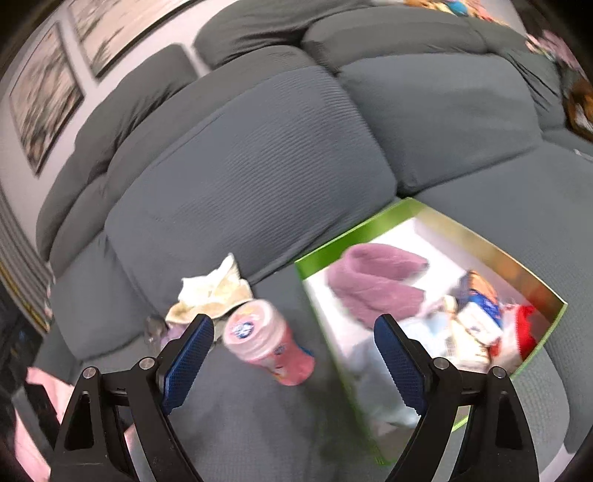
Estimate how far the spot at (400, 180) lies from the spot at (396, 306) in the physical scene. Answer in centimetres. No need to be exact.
33cm
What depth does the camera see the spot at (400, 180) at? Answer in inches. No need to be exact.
17in
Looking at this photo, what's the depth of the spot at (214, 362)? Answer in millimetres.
341mm
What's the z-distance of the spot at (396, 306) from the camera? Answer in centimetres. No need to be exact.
22cm
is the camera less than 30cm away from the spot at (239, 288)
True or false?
False
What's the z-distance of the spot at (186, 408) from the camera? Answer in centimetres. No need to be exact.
28cm
